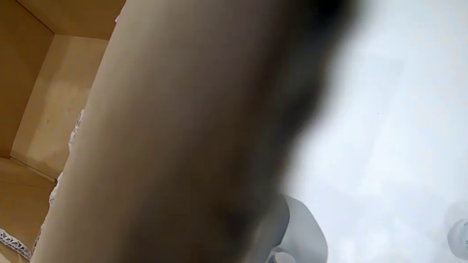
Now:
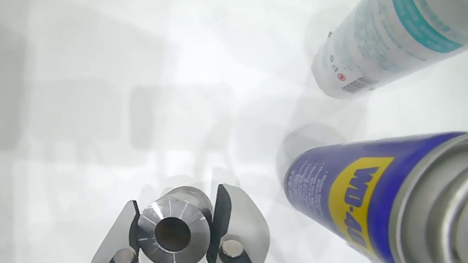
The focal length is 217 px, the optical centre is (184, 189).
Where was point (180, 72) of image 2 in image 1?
[358, 215]
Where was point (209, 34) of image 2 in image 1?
[383, 196]
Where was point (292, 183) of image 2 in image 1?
out of view
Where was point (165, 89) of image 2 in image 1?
[344, 223]
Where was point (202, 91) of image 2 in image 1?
[371, 231]
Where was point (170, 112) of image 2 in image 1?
[344, 238]
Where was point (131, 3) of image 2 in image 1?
[331, 162]
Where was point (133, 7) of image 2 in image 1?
[332, 165]
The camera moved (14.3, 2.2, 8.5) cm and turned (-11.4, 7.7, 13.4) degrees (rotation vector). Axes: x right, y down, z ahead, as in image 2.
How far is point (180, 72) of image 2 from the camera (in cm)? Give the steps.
Same point in image 1: (358, 215)
Lens distortion: too large to triangulate
Depth by eye ≈ 14.1 cm
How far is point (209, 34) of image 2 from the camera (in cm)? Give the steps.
Same point in image 1: (383, 196)
Lens distortion: too large to triangulate
Depth by eye ≈ 13.4 cm
